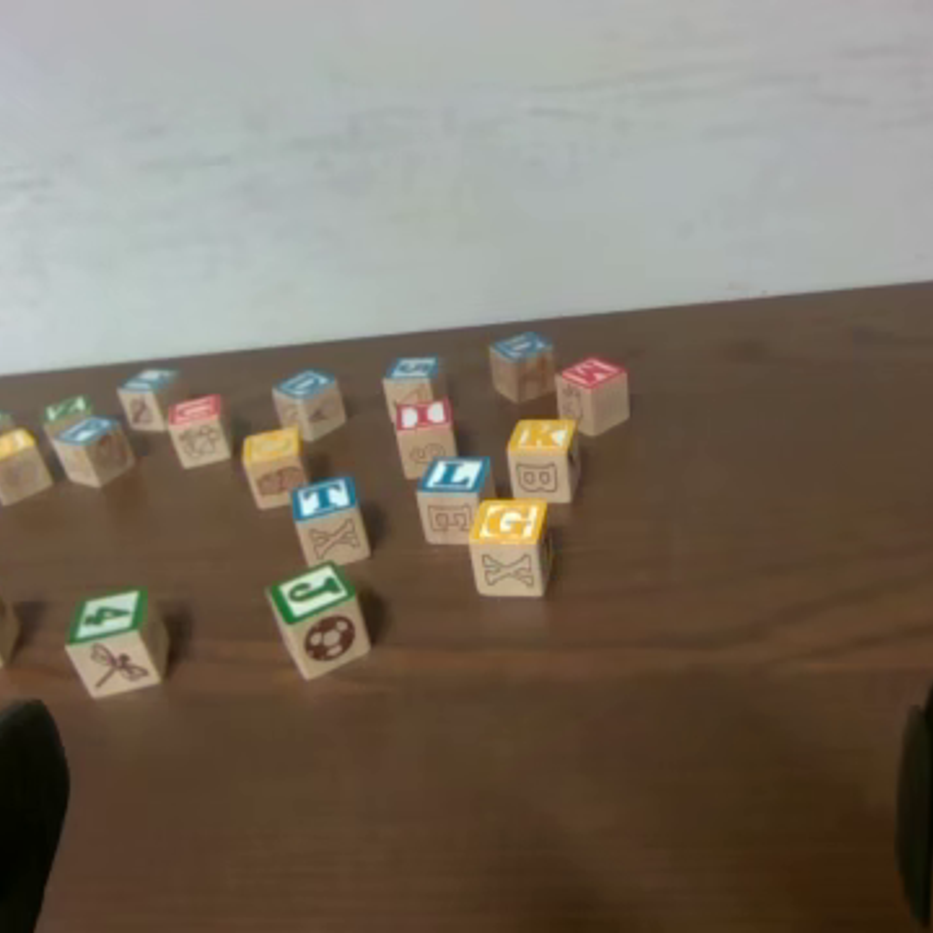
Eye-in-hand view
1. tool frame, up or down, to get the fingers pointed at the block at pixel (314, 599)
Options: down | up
down
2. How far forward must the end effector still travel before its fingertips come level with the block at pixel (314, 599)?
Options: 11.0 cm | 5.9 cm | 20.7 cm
20.7 cm
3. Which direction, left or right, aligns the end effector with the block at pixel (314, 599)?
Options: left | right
left
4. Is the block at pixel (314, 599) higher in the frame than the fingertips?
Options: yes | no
yes
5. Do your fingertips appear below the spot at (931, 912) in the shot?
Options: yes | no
no
